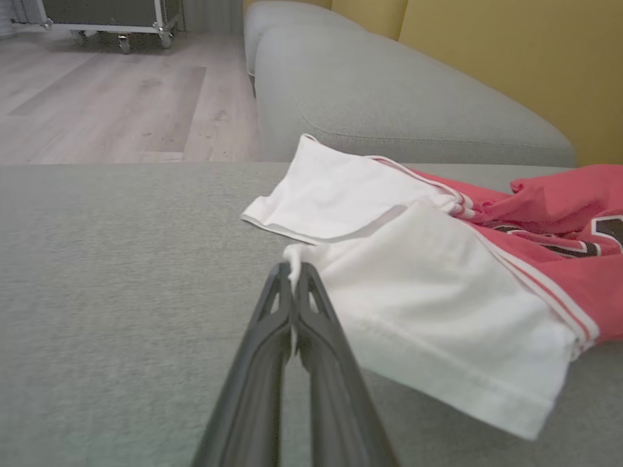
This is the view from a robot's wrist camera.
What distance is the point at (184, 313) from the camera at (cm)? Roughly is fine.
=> That's 15 cm.
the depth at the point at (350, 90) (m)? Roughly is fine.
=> 0.60 m from the camera.
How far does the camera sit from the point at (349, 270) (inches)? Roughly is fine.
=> Roughly 4 in.
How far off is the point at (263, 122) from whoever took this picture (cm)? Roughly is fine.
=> Looks like 87 cm.
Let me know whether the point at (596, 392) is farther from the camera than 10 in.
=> nope
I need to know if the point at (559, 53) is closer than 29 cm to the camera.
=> nope
